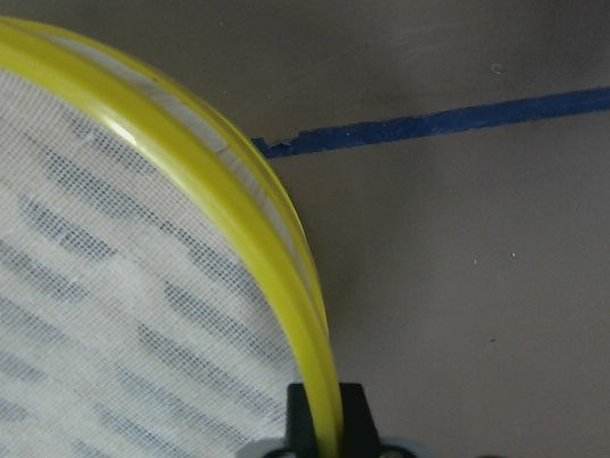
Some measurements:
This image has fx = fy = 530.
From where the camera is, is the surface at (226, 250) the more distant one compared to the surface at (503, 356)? no
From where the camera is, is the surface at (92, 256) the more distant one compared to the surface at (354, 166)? no
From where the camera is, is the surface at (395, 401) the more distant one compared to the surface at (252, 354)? yes
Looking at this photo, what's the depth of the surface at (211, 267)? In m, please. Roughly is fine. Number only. 0.15
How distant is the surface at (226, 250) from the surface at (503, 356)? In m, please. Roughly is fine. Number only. 0.18
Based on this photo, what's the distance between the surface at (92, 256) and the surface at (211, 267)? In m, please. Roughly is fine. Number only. 0.04
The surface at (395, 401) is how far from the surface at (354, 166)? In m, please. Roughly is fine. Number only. 0.12
